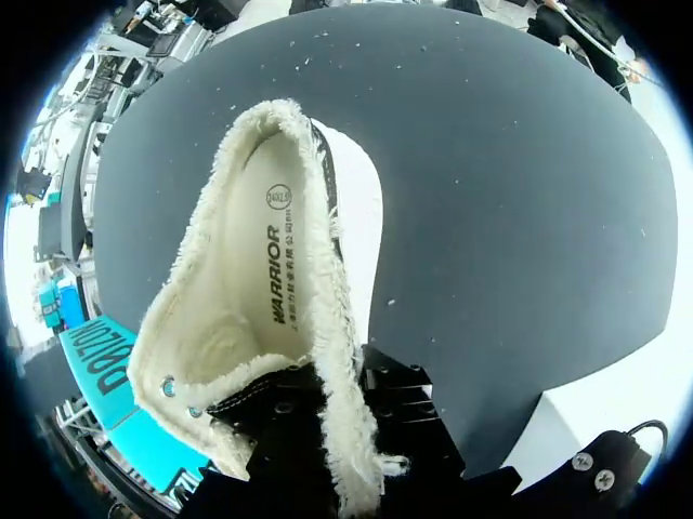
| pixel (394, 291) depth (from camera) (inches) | 5.9 |
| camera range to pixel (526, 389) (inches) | 5.7 |
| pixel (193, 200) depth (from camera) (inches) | 6.6 |
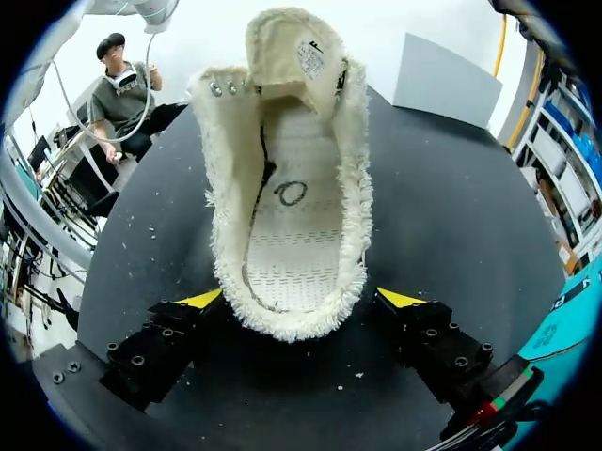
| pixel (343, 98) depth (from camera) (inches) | 3.3 |
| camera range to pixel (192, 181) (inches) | 6.6 |
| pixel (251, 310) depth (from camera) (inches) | 2.6 |
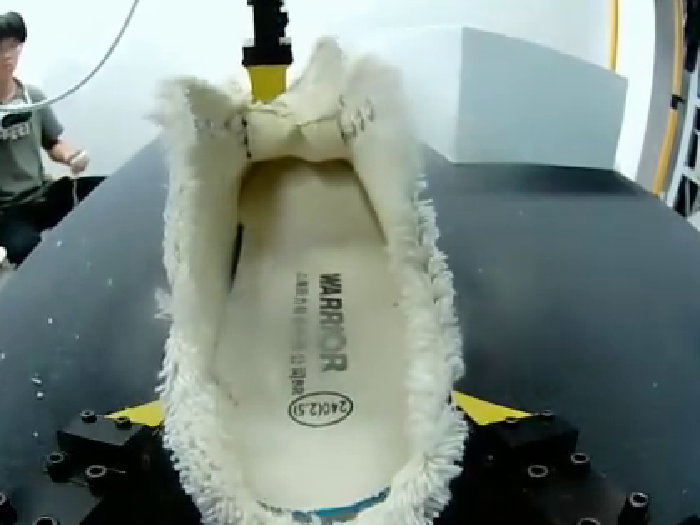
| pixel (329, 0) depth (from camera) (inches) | 38.4 |
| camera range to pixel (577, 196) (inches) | 11.5 |
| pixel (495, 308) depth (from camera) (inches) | 6.4 |
